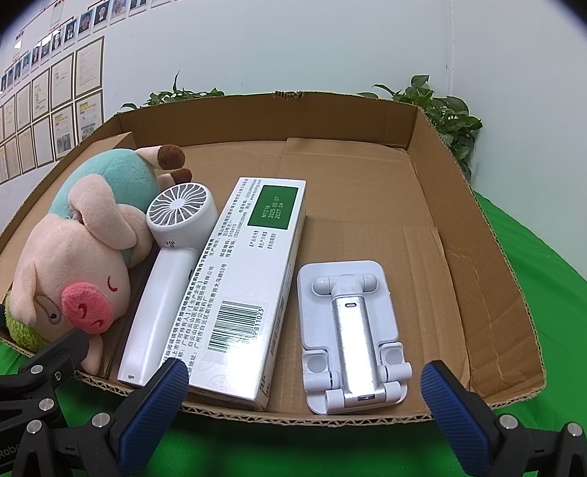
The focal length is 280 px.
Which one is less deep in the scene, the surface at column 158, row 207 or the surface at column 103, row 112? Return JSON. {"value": "surface at column 158, row 207"}
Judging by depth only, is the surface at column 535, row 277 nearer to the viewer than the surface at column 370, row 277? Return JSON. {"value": false}
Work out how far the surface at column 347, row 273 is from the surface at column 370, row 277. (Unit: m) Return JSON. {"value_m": 0.020}
